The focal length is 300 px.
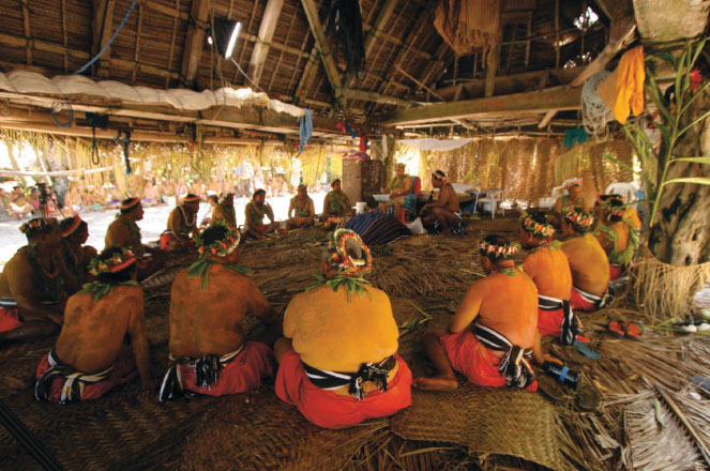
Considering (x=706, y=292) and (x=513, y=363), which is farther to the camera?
(x=706, y=292)

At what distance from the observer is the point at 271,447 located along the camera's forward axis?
1.77 m

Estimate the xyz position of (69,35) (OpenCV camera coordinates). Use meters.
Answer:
(-4.00, -2.79, 4.25)

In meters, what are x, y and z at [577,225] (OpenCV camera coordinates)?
(2.36, -0.11, 3.22)

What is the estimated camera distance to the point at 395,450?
1.78m

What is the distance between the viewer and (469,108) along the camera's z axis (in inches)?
271

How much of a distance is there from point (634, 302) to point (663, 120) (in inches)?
81.5

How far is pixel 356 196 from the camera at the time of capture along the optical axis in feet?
31.3

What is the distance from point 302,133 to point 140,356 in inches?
227

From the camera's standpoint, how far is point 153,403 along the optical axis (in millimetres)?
2135

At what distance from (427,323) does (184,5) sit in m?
5.94

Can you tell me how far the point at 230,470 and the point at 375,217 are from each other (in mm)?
4970

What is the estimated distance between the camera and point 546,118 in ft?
22.3

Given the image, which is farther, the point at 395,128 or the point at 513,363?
the point at 395,128

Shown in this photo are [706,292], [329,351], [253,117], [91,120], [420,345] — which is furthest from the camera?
[253,117]

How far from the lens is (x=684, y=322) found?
3.06 m

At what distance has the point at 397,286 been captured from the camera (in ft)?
13.0

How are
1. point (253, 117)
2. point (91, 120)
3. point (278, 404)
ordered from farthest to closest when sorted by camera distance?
point (253, 117)
point (91, 120)
point (278, 404)

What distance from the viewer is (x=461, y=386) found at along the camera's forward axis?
2.23m

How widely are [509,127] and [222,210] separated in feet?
30.1

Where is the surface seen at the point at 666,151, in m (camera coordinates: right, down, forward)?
(3.31, -0.89, 3.23)

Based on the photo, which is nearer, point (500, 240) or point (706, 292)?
point (500, 240)

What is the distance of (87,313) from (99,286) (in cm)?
18
